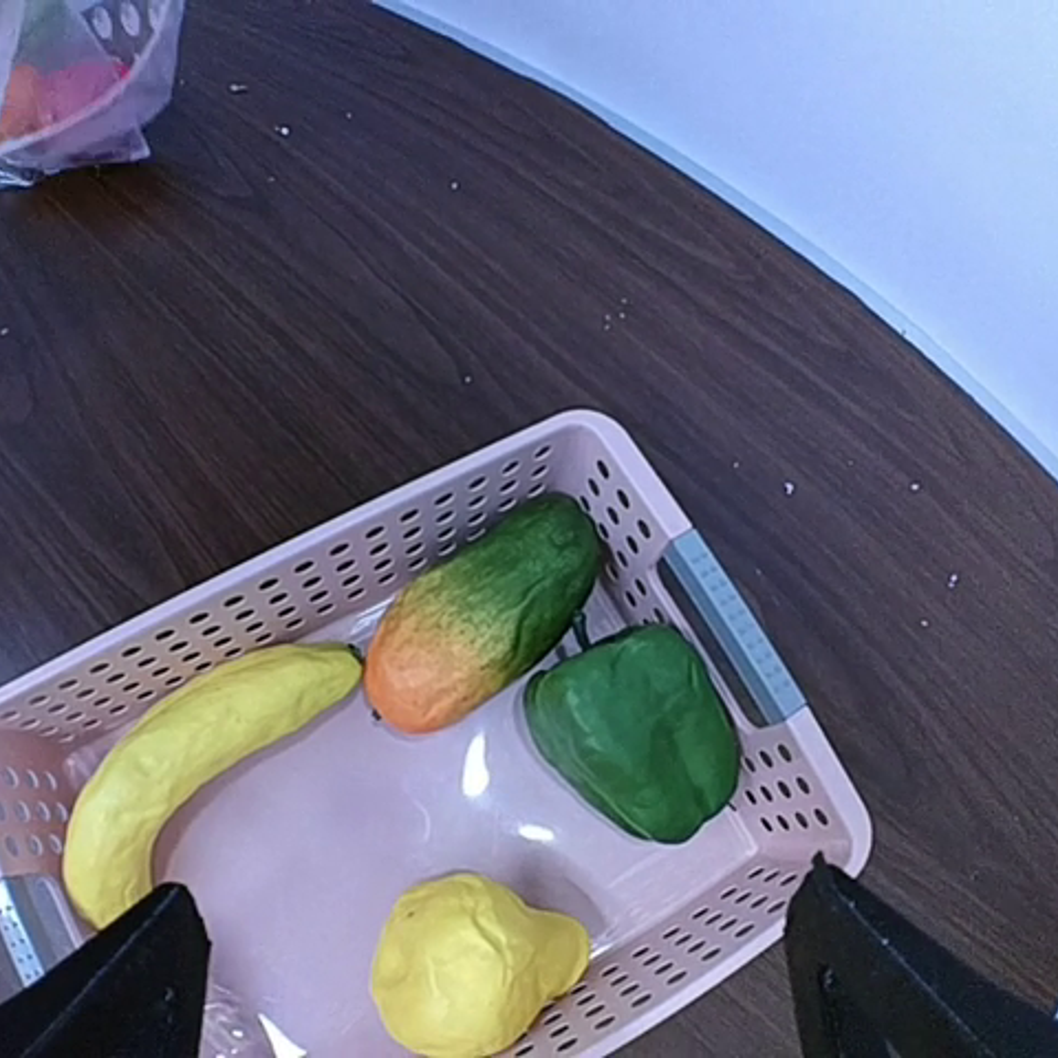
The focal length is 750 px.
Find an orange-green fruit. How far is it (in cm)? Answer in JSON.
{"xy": [477, 618], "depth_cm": 28.3}
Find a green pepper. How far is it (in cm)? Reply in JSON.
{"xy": [629, 717], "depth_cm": 25.9}
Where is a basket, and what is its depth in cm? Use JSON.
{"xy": [300, 847], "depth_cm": 29.4}
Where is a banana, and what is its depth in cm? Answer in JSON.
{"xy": [256, 699], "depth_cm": 26.0}
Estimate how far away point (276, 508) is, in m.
0.357
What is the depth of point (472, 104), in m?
0.489
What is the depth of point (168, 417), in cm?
37.4
